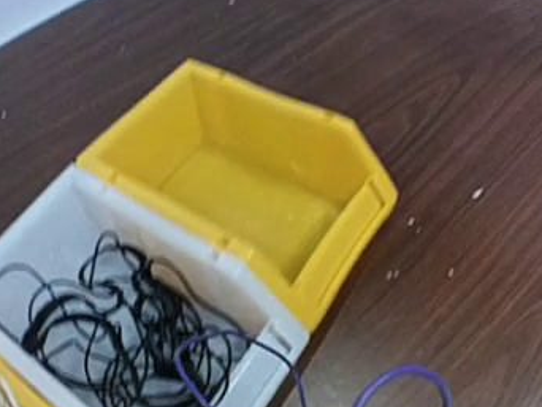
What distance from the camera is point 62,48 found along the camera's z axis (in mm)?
556

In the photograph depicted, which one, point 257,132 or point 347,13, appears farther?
point 347,13

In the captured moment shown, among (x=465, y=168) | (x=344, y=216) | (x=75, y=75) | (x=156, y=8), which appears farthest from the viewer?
(x=156, y=8)

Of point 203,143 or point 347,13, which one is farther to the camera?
point 347,13

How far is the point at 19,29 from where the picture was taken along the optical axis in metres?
0.595

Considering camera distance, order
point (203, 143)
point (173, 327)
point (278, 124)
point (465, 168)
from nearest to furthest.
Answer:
point (173, 327)
point (278, 124)
point (465, 168)
point (203, 143)

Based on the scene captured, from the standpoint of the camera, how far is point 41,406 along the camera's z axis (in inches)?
9.41

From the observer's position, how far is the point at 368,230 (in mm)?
341

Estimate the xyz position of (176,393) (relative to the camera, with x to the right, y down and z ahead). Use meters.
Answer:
(-0.059, 0.115, 0.309)

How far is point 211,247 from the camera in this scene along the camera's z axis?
0.947ft

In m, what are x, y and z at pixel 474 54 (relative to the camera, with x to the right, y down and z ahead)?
(0.204, -0.151, 0.497)

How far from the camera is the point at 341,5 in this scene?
56.5 cm

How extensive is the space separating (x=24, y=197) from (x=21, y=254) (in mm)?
135

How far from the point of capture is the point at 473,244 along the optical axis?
1.200 feet

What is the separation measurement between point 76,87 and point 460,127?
14.64 inches

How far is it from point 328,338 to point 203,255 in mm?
104

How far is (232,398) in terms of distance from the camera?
272 millimetres

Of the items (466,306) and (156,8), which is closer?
(466,306)

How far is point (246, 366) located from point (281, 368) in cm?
2.2

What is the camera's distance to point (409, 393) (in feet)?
1.001

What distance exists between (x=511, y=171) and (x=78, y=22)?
503 mm

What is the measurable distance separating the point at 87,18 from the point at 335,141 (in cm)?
40.2

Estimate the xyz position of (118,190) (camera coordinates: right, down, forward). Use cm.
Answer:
(-9.4, -0.7, 31.9)
